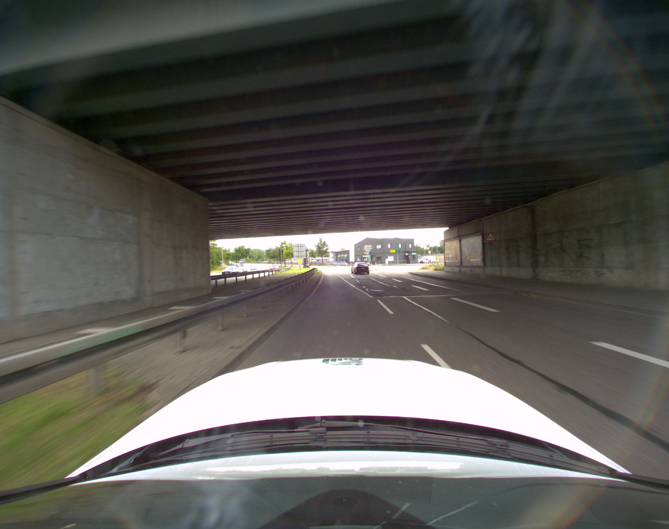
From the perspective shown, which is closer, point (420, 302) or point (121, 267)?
point (121, 267)

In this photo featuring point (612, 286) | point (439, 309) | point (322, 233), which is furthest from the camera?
point (322, 233)

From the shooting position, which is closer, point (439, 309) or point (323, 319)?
point (323, 319)

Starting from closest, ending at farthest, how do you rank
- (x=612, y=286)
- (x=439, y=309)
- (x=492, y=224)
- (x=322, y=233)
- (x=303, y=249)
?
(x=439, y=309) < (x=612, y=286) < (x=492, y=224) < (x=322, y=233) < (x=303, y=249)

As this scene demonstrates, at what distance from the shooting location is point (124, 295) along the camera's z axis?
295 inches

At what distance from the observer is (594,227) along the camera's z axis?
11729 millimetres

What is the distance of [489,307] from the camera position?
329 inches

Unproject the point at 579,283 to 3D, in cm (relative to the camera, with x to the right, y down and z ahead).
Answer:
(1197, 100, 1248)

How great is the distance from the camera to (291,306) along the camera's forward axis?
8426 millimetres

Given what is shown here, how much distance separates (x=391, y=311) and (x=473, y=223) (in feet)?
60.3

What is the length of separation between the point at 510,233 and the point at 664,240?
27.5ft

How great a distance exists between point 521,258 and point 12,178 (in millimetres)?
21886

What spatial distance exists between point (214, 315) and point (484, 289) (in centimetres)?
1336

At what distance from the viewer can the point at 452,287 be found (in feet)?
48.5

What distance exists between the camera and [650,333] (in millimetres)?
5087

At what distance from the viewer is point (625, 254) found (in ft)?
34.4

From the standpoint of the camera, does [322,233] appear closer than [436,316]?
No

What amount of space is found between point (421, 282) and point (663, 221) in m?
11.1

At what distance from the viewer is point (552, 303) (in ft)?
28.3

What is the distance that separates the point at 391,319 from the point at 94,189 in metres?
8.66

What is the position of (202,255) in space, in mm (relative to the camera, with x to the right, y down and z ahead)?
(-6425, -352, 11790)

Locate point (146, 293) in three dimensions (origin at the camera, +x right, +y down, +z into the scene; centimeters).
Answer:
(-648, 99, 843)

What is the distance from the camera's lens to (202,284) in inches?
462
